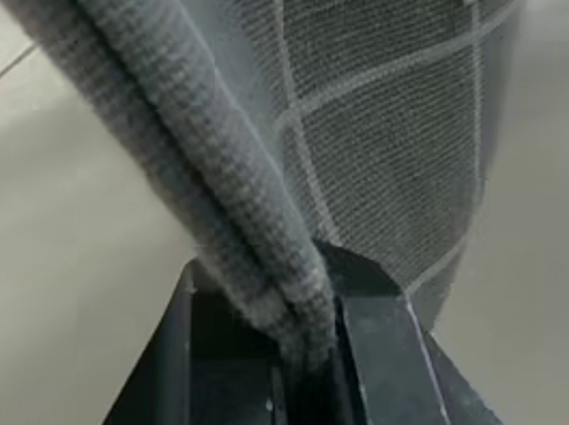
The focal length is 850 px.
### Find the distance between the spot at <400, 168> and the spot at <336, 50>. Measure in inches. Just the number.
0.9

### I'd like the distance from the camera to the spot at <400, 168>. Measure in inches. Just the number.
4.8

### Quick one: the spot at <125, 69> or the spot at <327, 50>, which is farther out from the camera?
spot at <327, 50>

### If I'm looking through this camera, how far away is the spot at <385, 295>? Measure in inches. Just the number.
3.0

### how far away is the spot at <336, 50> from the camera in this shot
Measure in inches. Just the number.
4.2

### So how far away from us is the spot at <125, 41> in this picture? Measure in inches. Just the number.
2.4

### Depth estimate for the spot at <323, 415>, please. Measure in inches. Just the number.
2.7

